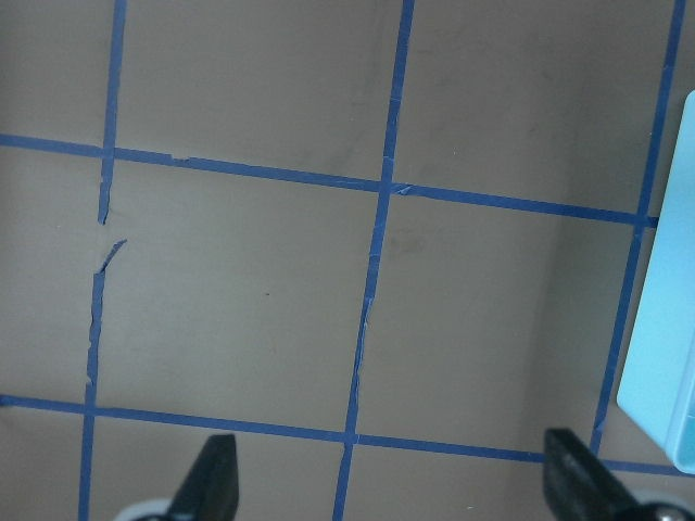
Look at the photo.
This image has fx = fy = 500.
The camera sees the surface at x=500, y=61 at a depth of 440 mm.
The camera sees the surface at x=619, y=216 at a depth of 461 mm.
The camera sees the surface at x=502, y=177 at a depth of 453 mm.
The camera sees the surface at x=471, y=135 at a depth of 448 mm.
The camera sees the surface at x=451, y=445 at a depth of 484 mm.
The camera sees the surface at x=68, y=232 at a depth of 449 mm.
